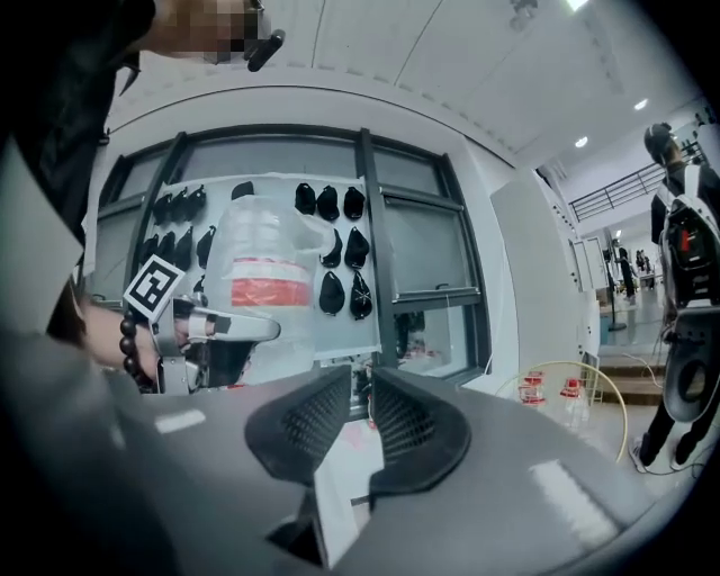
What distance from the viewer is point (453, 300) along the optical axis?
121.3 centimetres

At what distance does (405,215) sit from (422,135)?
961mm

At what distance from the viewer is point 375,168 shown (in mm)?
1171

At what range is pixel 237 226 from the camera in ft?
1.092

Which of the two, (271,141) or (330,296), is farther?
(271,141)

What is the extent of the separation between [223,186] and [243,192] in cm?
25.8

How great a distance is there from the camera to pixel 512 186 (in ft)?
3.115

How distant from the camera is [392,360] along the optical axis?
955 millimetres

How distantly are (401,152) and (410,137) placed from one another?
174 mm

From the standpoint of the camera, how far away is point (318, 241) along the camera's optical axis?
41.8cm

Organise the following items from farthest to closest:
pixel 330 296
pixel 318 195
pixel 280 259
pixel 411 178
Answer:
pixel 411 178, pixel 318 195, pixel 330 296, pixel 280 259

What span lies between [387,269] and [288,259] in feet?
2.449

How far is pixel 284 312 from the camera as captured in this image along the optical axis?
1.141 feet

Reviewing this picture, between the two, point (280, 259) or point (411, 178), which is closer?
point (280, 259)

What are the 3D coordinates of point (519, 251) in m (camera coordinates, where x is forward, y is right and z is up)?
(0.982, 1.128, 0.228)

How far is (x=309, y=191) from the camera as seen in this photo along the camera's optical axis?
103.6 cm

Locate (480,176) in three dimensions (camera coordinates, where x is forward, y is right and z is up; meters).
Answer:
(1.227, 1.062, 0.973)

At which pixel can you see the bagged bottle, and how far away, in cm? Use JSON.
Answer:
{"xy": [267, 269], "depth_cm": 33.5}
